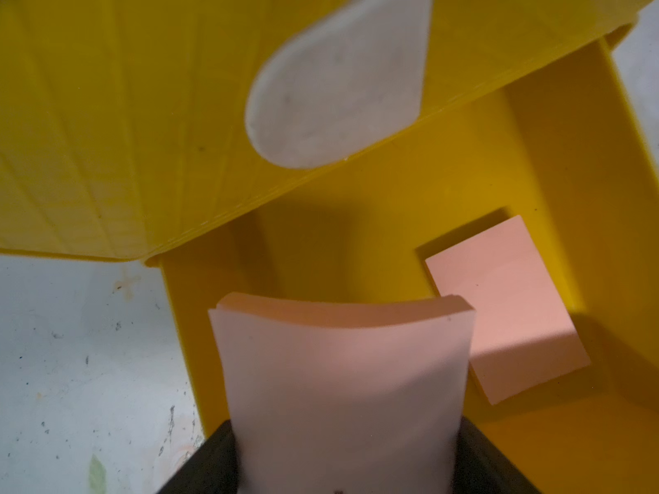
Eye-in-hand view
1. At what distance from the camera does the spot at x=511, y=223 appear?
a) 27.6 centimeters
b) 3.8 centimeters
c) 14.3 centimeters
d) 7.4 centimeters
c)
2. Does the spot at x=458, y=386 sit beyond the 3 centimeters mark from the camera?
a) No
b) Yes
b)
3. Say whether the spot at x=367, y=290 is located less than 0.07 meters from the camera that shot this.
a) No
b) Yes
a)
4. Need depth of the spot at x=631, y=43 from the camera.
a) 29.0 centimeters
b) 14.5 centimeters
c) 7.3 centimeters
b)
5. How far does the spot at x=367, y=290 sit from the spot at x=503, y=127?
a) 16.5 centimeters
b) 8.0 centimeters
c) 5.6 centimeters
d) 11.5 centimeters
d)
